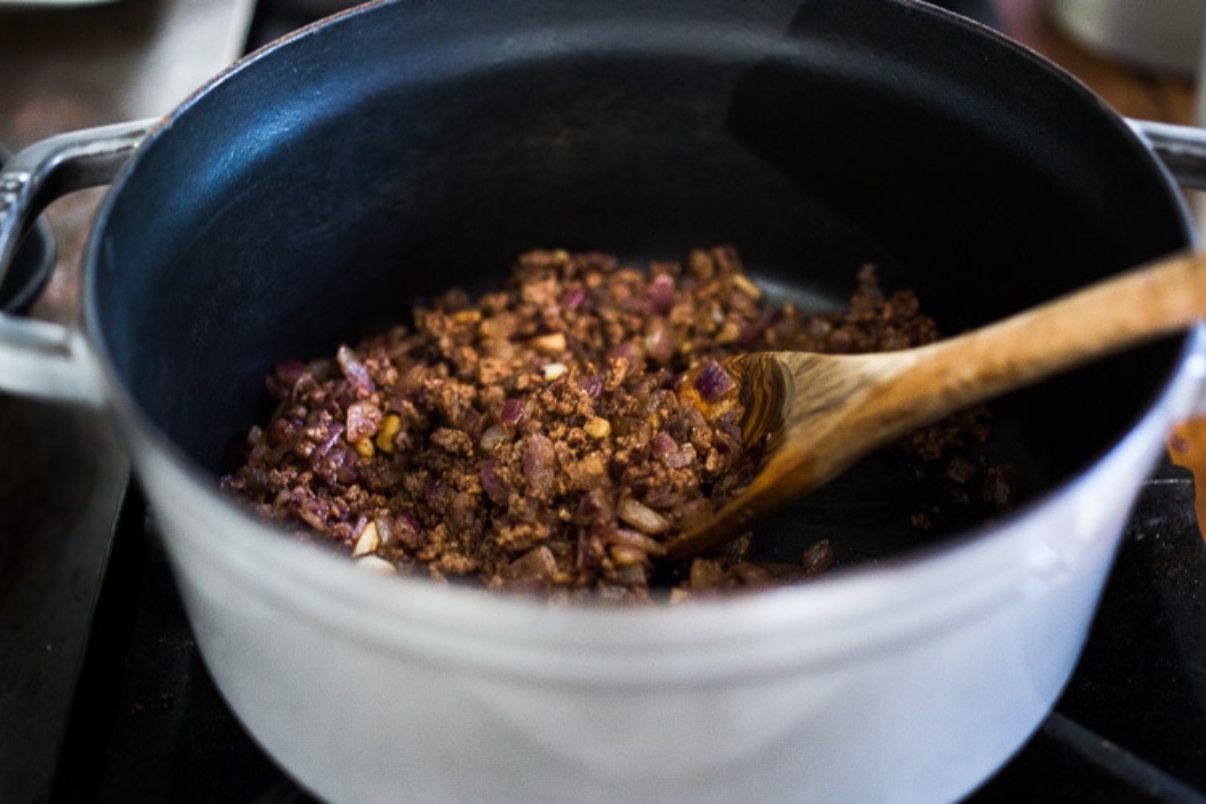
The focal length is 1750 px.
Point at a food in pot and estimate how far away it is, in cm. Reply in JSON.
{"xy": [558, 428], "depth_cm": 41.6}
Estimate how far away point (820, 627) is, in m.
0.292
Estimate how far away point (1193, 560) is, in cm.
40.4
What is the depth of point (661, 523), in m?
0.391
